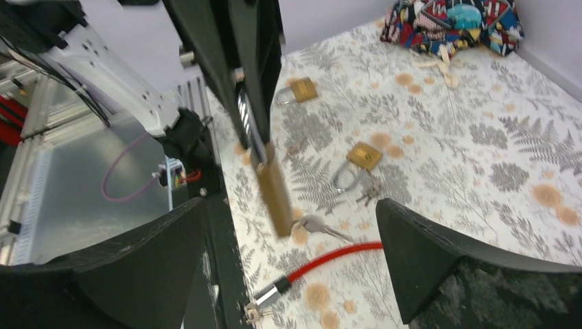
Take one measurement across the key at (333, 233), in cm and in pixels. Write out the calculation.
True size ≈ 9.8 cm
Endpoints: (302, 218), (351, 243)
Size in the image = √((351 − 302)² + (243 − 218)²) = 55 px
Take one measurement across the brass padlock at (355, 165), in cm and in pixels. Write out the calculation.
True size ≈ 11.5 cm
Endpoints: (336, 190), (372, 146)
Size in the image = √((372 − 336)² + (190 − 146)²) = 57 px
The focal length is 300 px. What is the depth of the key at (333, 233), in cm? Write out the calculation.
Depth = focal length × true size / size in the image = 300 × 9.8 / 55 = 53.5 cm
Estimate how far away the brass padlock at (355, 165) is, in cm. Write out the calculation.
Depth = focal length × true size / size in the image = 300 × 11.5 / 57 = 60.5 cm
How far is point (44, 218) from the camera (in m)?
0.694
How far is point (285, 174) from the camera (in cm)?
61.5
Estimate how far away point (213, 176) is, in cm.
64.4
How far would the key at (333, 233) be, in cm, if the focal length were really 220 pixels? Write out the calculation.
Depth = focal length × true size / size in the image = 220 × 9.8 / 55 = 39.2 cm
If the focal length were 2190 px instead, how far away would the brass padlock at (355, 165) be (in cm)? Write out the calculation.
Depth = focal length × true size / size in the image = 2190 × 11.5 / 57 = 441.8 cm
